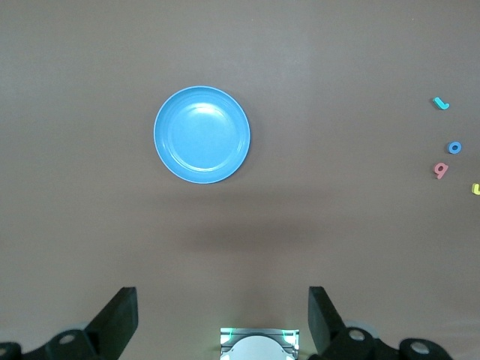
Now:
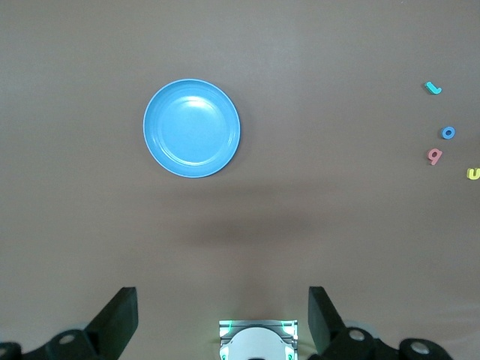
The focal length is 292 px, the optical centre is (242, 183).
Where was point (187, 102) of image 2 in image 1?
[198, 108]
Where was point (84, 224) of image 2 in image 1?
[89, 226]
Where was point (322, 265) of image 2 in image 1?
[325, 275]
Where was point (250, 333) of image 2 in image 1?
[251, 341]
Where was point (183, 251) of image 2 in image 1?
[187, 257]
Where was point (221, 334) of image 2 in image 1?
[222, 342]
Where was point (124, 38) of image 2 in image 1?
[138, 44]
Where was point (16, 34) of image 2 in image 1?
[32, 36]
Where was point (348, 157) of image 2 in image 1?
[355, 169]
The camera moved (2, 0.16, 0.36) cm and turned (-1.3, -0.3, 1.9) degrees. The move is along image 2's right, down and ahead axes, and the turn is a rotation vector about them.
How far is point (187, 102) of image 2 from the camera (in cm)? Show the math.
In image 1: (198, 108)
Lens distortion: small
Without the rotation = (198, 108) rotated by (1.3, 0.3, -1.9) degrees = (197, 102)
Shift in x = 197 − 187 = 10 px
Pixels from centre = 197 − 242 = -45 px
Depth = (focal length × move right − pixels from centre × move ahead) ÷ shift = (292 × 2 − (-45) × 0.36) ÷ 10 = (584 − (-16.2)) ÷ 10 = 600.2 ÷ 10 = 60.0 cm
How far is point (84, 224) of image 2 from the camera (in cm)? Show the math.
In image 1: (89, 226)
Lens distortion: small
Without the rotation = (89, 226) rotated by (1.3, 0.3, -1.9) degrees = (93, 224)
Shift in x = 93 − 84 = 9 px, too small to triangulate
Depth by eye ≈ 67.0 cm
